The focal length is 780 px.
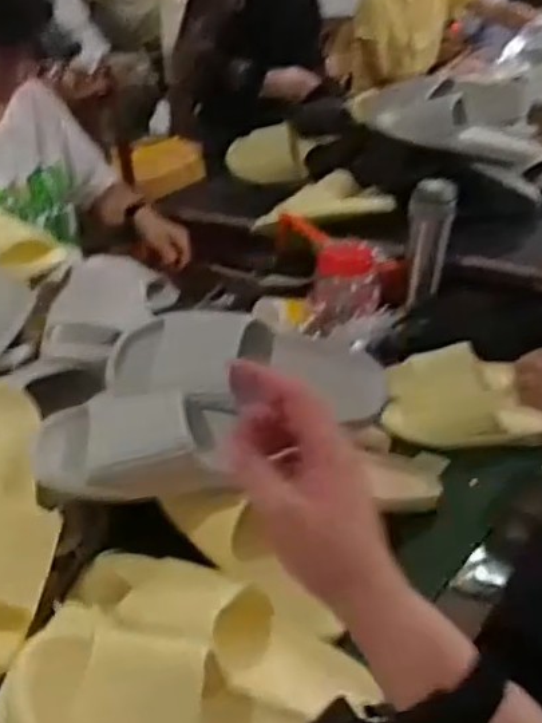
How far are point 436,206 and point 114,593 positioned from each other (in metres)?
0.936

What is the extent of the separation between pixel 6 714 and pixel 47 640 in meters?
0.058

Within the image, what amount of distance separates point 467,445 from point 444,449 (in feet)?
0.101

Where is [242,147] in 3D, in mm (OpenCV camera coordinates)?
(-76, -482, 1876)

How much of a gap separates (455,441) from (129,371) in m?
0.496

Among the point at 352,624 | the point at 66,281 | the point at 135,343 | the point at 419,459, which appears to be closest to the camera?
the point at 352,624

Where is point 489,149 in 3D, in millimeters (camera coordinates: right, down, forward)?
(388, -382, 1591)

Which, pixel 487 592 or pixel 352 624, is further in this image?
pixel 487 592

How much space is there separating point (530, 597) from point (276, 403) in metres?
0.703

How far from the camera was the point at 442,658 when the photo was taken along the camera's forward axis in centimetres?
40.3

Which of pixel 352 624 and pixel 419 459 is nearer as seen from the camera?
pixel 352 624

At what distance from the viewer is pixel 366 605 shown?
0.418 meters

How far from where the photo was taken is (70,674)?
519 mm

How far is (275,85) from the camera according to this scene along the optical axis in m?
2.136

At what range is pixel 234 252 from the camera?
1.579m

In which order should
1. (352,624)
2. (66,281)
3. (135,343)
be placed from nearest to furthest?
(352,624)
(135,343)
(66,281)

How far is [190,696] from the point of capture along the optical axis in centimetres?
51.3

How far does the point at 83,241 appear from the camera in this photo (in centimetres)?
176.3

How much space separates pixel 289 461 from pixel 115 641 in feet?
0.647

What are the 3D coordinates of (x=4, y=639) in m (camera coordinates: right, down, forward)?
(-0.209, 0.219, 0.575)

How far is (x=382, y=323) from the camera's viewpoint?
1.258 m

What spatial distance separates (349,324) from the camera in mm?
1257
